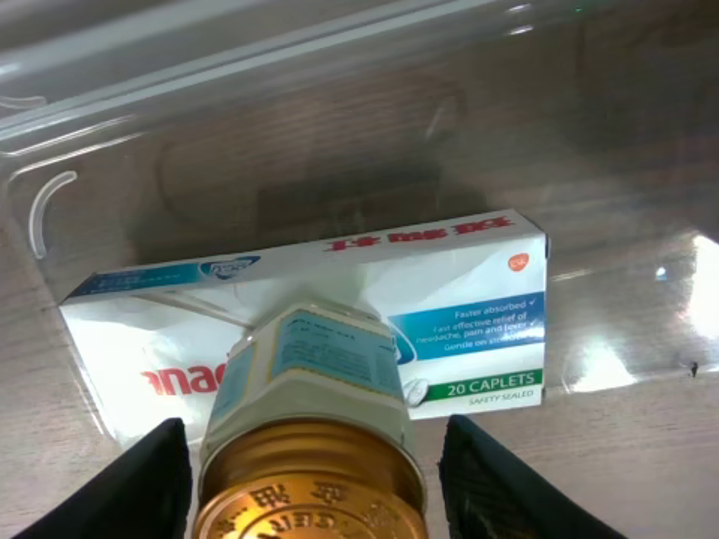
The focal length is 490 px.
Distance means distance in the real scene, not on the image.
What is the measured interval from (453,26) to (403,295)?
0.228 ft

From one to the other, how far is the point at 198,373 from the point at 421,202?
77mm

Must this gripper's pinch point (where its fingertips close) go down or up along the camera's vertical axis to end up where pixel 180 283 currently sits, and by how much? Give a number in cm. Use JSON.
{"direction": "up", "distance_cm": 3.0}

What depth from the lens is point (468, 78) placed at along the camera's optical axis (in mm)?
129

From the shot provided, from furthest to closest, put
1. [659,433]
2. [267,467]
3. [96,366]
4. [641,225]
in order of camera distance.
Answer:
[659,433] > [641,225] > [96,366] > [267,467]

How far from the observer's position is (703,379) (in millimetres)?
162

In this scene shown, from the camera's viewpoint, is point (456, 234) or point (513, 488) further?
point (456, 234)

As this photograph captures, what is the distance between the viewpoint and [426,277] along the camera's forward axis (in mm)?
117

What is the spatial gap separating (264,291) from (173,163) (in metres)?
0.051

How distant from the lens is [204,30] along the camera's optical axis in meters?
0.125

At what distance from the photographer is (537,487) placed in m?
0.068

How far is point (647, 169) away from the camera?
138mm

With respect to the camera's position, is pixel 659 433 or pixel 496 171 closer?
pixel 496 171

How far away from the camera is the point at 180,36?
125mm

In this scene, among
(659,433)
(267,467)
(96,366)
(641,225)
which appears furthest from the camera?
(659,433)

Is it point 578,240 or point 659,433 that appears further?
point 659,433

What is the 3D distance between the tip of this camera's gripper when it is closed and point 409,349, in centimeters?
3.8

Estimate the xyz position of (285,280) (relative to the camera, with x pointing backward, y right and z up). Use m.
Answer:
(-0.116, -0.018, -0.003)

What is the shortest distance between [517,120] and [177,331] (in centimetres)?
10.4

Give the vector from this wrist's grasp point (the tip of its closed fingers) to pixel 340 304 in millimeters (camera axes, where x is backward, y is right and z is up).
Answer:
(-23, 4, 26)

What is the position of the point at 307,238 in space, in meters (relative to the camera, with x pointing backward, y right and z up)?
(-0.144, -0.016, 0.009)

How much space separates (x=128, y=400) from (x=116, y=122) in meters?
0.078

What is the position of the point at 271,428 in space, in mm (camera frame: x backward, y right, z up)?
(-71, -13, -24)

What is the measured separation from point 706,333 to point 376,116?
120 mm

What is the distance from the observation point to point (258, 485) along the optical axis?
65mm

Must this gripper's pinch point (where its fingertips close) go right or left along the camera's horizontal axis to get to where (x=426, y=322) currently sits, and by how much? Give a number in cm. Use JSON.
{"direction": "right", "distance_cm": 2.5}

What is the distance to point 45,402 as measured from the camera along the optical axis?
0.167 metres
